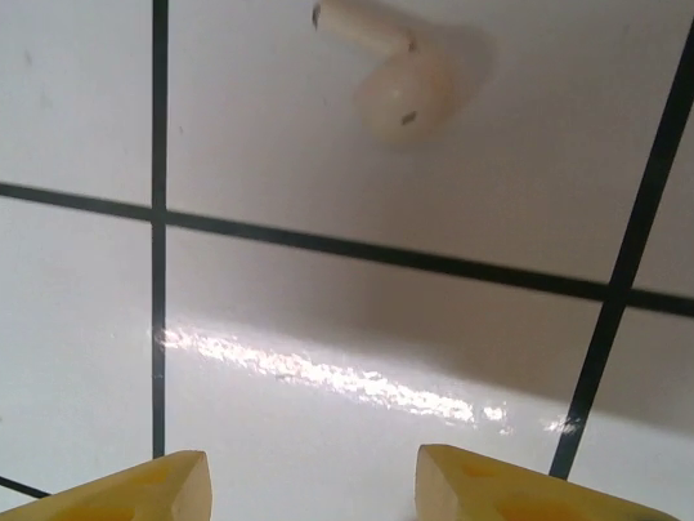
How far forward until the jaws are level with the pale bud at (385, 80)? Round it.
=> 1 inch
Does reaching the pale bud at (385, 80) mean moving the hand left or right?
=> right
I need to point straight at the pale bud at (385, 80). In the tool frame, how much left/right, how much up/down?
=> right: 1.3 cm, up: 6.5 cm
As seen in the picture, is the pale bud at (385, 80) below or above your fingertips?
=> above
